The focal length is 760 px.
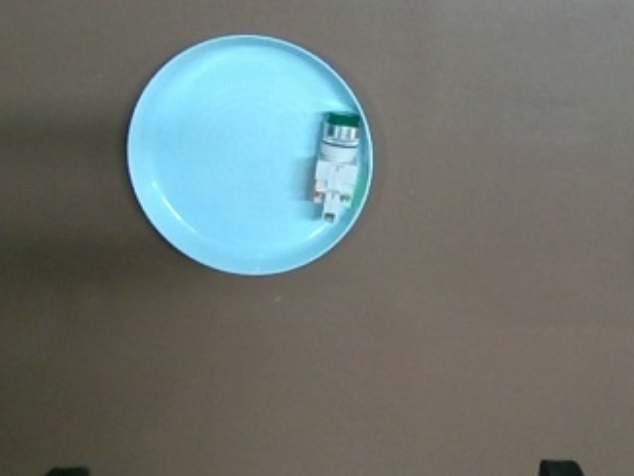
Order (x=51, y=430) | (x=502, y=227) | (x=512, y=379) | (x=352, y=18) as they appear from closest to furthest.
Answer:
(x=352, y=18) → (x=502, y=227) → (x=512, y=379) → (x=51, y=430)

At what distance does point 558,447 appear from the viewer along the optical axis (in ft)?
2.144

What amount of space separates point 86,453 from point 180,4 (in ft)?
1.290

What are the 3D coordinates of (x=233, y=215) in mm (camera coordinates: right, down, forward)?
(-65, -18, 602)

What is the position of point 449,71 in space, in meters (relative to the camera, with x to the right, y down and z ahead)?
(0.101, -0.126, 0.560)

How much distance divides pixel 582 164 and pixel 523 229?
68 millimetres

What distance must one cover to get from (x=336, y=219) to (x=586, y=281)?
0.692 ft

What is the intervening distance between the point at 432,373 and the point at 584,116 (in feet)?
0.805

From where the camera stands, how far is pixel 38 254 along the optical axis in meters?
0.626

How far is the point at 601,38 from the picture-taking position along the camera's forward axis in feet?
1.787

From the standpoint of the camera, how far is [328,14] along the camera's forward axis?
553 mm

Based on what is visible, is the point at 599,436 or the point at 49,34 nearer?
the point at 49,34

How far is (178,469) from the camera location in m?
0.682

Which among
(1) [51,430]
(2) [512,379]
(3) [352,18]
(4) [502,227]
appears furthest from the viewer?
(1) [51,430]

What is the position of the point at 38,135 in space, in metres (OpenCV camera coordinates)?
(-0.215, -0.080, 0.595)

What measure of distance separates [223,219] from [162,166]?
6.2 cm

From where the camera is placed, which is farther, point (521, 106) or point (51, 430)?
point (51, 430)

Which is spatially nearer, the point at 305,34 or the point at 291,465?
the point at 305,34

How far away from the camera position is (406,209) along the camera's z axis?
596 mm

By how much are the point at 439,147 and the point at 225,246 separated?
7.34 inches

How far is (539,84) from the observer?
0.559 meters

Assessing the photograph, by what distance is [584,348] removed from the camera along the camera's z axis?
0.623 m

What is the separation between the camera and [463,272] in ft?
1.998
